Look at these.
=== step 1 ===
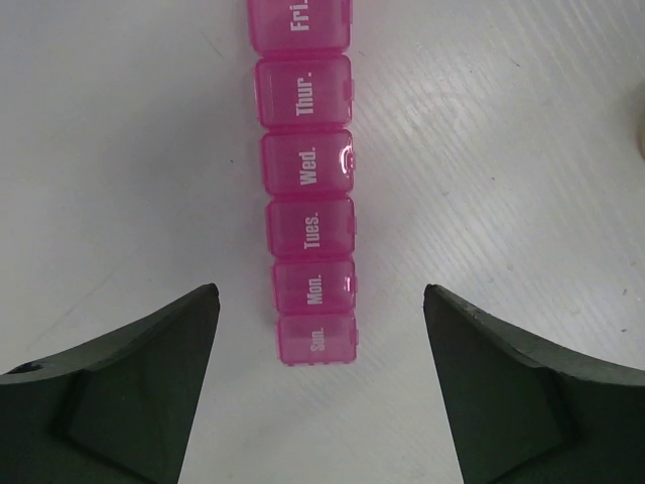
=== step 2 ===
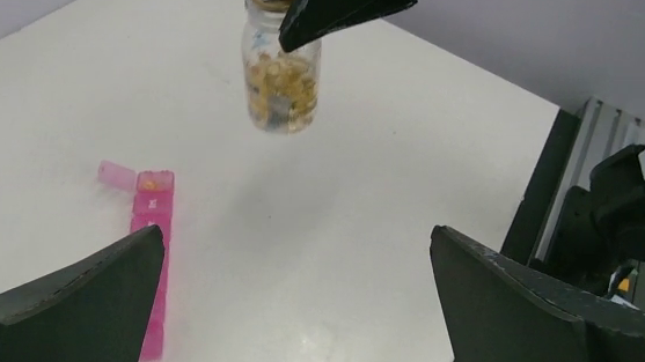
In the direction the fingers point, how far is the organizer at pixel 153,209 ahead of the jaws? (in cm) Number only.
19.4
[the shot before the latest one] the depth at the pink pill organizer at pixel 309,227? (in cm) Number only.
17.7
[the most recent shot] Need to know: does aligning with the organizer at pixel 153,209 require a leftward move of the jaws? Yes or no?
yes
